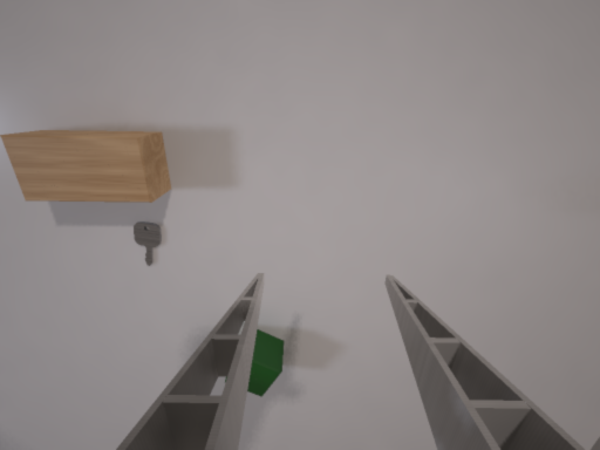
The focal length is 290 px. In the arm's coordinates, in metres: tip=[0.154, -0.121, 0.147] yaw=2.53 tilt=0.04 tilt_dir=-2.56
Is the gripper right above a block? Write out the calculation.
Block: at (89, 165)
Spot straight below the gripper: (312, 195)
Gap right in the image ≈ -0.142 m
Gap up in the image ≈ 0.029 m
Image right, in the arm's axes = (cos(yaw), sin(yaw)) = (cos(2.53), sin(2.53)) = (-0.819, 0.574)
Image up, in the arm's axes = (-sin(yaw), cos(yaw)) = (-0.574, -0.819)
Move = gap right × image right + gap up × image up = -0.142 × (-0.819, 0.574) + 0.029 × (-0.574, -0.819) = (0.100, -0.105) m
Target = tip + move = (0.154, -0.121) + (0.100, -0.105) = (0.254, -0.226) m
Distance to move = √(0.100² + (-0.105)²) = 0.145 m
Lined up (within 0.02 m)? 0.145 ≥ 0.02, so no
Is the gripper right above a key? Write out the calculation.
Key: at (148, 238)
Spot straight below the gripper: (312, 195)
Gap right in the image ≈ -0.133 m
Gap up in the image ≈ -0.037 m
Image right, in the arm's axes = (cos(yaw), sin(yaw)) = (cos(2.53), sin(2.53)) = (-0.819, 0.574)
Image up, in the arm's axes = (-sin(yaw), cos(yaw)) = (-0.574, -0.819)
Move = gap right × image right + gap up × image up = -0.133 × (-0.819, 0.574) + (-0.037) × (-0.574, -0.819) = (0.130, -0.046) m
Target = tip + move = (0.154, -0.121) + (0.130, -0.046) = (0.284, -0.167) m
Distance to move = √(0.130² + (-0.046)²) = 0.138 m
Lined up (within 0.02 m)? 0.138 ≥ 0.02, so no
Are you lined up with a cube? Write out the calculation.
Cube: at (265, 362)
Spot straight below the gripper: (312, 195)
Gap right in the image ≈ -0.038 m
Gap up in the image ≈ -0.139 m
Image right, in the arm's axes = (cos(yaw), sin(yaw)) = (cos(2.53), sin(2.53)) = (-0.819, 0.574)
Image up, in the arm's axes = (-sin(yaw), cos(yaw)) = (-0.574, -0.819)
Move = gap right × image right + gap up × image up = -0.038 × (-0.819, 0.574) + (-0.139) × (-0.574, -0.819) = (0.111, 0.092) m
Target = tip + move = (0.154, -0.121) + (0.111, 0.092) = (0.265, -0.029) m
Distance to move = √(0.111² + 0.092²) = 0.144 m
Lined up (within 0.02 m)? 0.144 ≥ 0.02, so no
